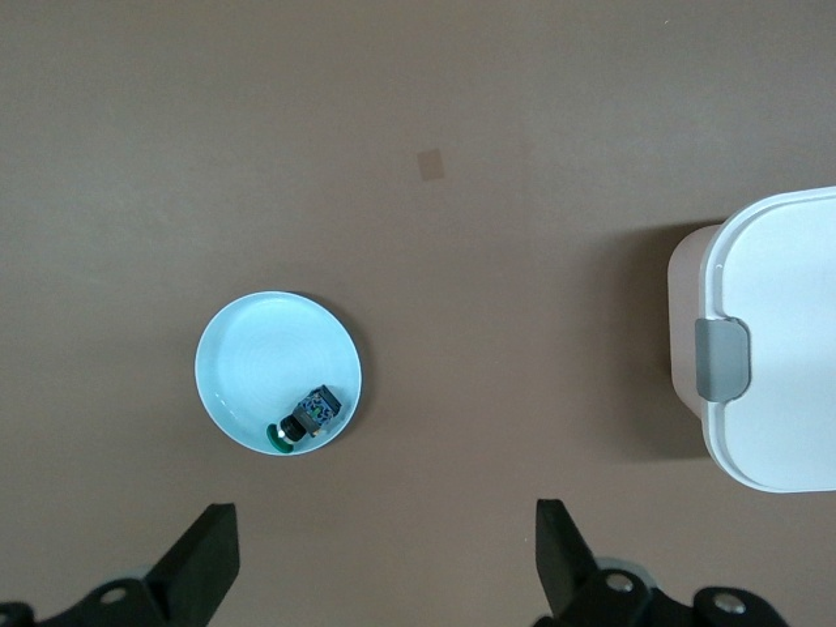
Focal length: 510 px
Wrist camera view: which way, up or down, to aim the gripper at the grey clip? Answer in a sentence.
Move up in the image.
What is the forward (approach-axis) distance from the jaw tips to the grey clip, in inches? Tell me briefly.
The grey clip: 8.4 inches.
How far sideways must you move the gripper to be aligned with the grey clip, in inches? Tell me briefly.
About 9.2 inches right, I think.
